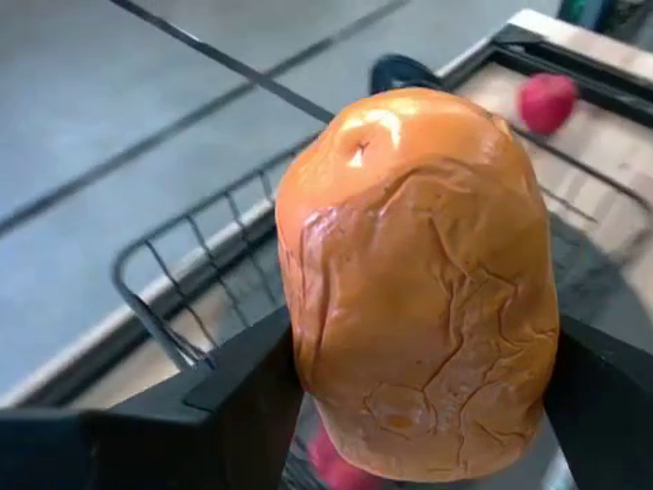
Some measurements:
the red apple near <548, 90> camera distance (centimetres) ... 49
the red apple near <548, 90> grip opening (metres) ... 0.06
